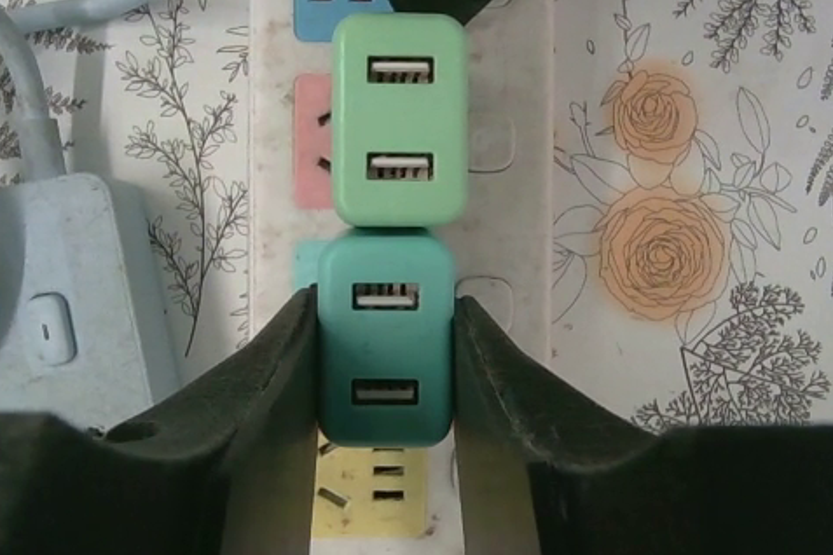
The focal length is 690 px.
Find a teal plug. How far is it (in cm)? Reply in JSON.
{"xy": [386, 283], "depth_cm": 13.0}
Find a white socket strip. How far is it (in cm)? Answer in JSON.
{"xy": [500, 241], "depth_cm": 17.4}
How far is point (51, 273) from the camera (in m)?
0.173
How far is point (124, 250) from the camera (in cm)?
17.6
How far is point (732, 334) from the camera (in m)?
0.208
